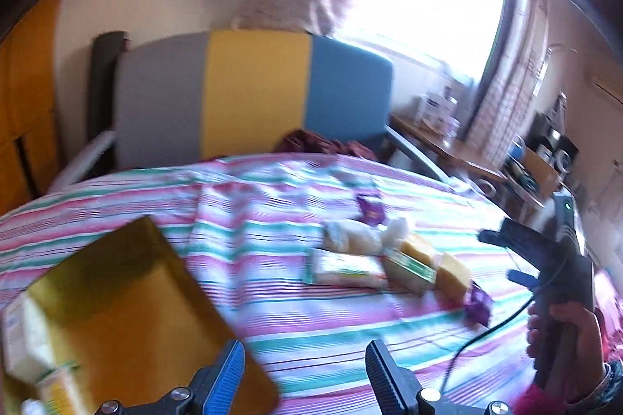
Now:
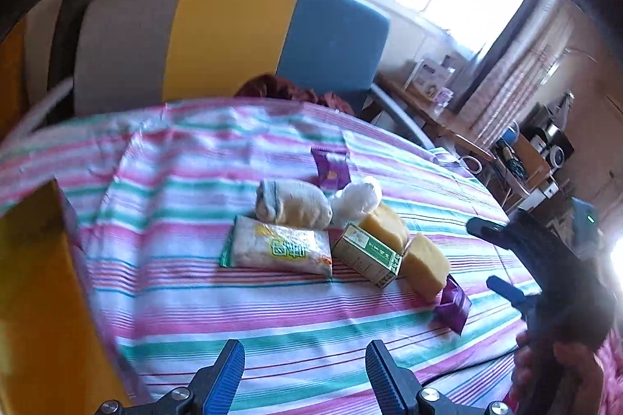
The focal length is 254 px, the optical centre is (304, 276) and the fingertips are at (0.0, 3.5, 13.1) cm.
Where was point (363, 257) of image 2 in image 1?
[406, 273]
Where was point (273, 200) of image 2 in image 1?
[338, 236]
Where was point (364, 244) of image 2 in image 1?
[405, 263]
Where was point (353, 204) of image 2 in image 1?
[393, 235]
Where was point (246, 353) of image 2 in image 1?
[331, 345]
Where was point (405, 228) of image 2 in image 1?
[433, 249]
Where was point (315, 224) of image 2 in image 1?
[369, 251]
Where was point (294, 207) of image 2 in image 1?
[353, 240]
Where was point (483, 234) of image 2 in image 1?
[488, 240]
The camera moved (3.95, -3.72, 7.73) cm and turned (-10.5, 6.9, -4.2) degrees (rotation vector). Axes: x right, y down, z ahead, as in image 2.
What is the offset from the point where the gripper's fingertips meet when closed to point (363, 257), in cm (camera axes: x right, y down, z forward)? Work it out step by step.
In image 1: (406, 273)
Lens distortion: small
With the camera's turn undone = (406, 273) rotated by (10.5, -6.9, 4.2) degrees = (375, 233)
Parallax in y = 233 - 257 = -24 px
Pixels from centre = 233 - 276 = -43 px
Depth = (focal length × move down - pixels from centre × move ahead) / parallax = (254 × (-3.72) - (-43) × 7.73) / (-24) = (-944.88 - (-332.39)) / (-24) = -612.49 / (-24) = 25.5 cm
Right of the camera ≈ 6.1 cm
Down from the camera ≈ -1.9 cm
From the fingertips = (right, down, depth) - fingertips = (6.1, -1.9, 25.5) - (0.0, 3.5, 13.1) = (6.1, -5.4, 12.4) cm
Between the fingers? no
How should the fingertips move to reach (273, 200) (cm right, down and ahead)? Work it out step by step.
In image 1: (338, 236)
Lens distortion: small
With the camera's turn undone = (338, 236) rotated by (10.5, -6.9, 4.2) degrees = (313, 189)
Parallax in x = 313 - 273 = 40 px
Pixels from centre = 313 - 304 = 9 px
Depth = (focal length × move right - pixels from centre × move ahead) / parallax = (254 × 3.95 - 9 × 7.73) / 40 = (1003.3 - 69.57) / 40 = 933.73 / 40 = 23.3 cm
Right of the camera ≈ -2.9 cm
Down from the camera ≈ -7.2 cm
From the fingertips = (right, down, depth) - fingertips = (-2.9, -7.2, 23.3) - (0.0, 3.5, 13.1) = (-2.9, -10.7, 10.2) cm
Between the fingers? no
